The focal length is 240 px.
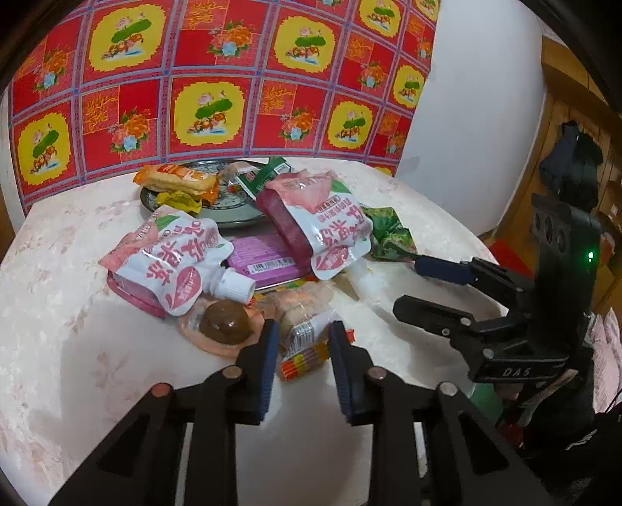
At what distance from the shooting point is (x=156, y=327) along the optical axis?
11.7cm

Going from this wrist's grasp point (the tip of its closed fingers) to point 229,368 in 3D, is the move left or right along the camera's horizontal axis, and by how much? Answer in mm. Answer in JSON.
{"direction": "left", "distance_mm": 26}

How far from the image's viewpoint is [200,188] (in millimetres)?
211

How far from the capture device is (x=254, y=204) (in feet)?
0.777

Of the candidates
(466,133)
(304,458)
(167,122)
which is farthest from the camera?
(466,133)

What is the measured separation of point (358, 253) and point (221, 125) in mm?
320

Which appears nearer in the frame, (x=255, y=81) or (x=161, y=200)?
(x=161, y=200)

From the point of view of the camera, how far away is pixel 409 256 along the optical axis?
20.4cm

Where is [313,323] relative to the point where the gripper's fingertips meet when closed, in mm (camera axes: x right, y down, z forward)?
(7, -6, -14)

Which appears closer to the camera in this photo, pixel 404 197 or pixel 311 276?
pixel 311 276

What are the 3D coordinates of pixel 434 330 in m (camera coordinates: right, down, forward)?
(0.081, 0.039, 0.124)

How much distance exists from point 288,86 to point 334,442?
461 mm

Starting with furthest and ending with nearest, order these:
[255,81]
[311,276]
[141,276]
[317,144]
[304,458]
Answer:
1. [317,144]
2. [255,81]
3. [311,276]
4. [141,276]
5. [304,458]

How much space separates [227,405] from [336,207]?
13.6cm

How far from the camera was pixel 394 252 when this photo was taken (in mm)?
195

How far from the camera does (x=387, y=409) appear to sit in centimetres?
5.7

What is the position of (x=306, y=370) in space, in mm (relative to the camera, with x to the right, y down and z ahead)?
(3, 55, 116)

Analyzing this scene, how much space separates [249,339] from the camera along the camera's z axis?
120 millimetres

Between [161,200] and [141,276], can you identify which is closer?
[141,276]

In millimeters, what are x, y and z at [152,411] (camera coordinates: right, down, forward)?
(-46, 45, 53)

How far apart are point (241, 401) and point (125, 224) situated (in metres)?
0.205

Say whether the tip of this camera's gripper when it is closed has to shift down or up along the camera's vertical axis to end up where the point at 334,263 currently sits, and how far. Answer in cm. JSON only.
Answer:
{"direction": "up", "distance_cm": 3.6}

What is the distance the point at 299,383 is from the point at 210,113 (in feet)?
1.254

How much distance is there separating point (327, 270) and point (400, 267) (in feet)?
0.313

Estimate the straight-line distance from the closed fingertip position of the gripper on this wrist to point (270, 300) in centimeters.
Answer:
2.3

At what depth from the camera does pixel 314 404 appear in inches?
4.11

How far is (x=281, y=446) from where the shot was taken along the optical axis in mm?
85
